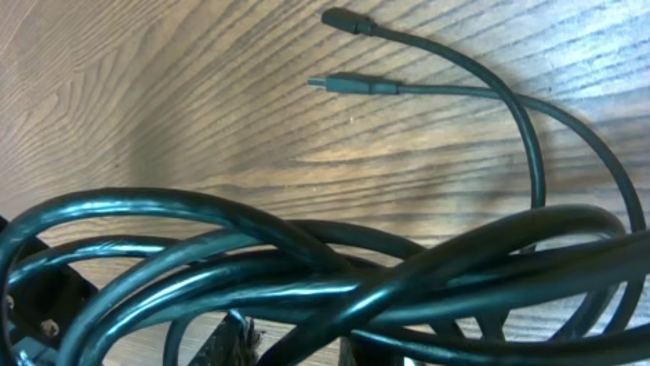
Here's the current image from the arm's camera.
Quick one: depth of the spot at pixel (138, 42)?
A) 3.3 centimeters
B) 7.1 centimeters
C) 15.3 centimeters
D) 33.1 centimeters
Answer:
D)
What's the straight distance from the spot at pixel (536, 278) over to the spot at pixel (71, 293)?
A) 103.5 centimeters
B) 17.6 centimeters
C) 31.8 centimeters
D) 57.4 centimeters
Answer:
B)
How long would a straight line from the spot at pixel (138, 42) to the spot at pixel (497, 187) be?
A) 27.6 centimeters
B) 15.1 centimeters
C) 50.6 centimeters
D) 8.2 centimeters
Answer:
A)
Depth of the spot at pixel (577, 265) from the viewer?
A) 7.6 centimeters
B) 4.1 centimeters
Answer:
A)
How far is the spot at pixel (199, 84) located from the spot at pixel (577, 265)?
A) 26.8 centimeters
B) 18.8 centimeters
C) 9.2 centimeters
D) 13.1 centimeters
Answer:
A)
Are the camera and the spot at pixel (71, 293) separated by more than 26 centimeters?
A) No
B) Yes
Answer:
A)
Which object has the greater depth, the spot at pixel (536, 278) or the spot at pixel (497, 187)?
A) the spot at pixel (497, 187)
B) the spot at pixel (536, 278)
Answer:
A)
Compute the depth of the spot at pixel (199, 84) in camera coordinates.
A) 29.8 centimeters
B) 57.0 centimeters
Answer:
A)
